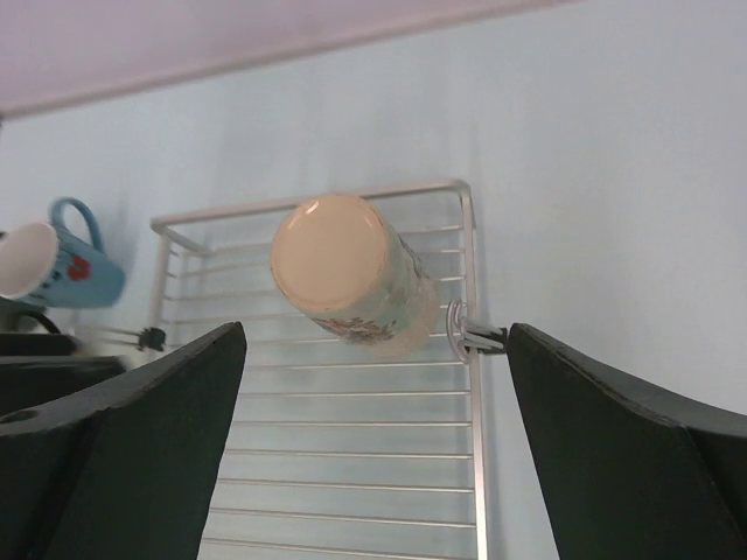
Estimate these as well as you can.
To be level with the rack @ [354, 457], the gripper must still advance 5.4 cm.
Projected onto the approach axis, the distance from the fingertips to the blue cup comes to 20.0 cm.
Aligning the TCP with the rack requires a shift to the left.
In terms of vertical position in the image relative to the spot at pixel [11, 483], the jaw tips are further up.
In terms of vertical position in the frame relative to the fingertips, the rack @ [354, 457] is further down.
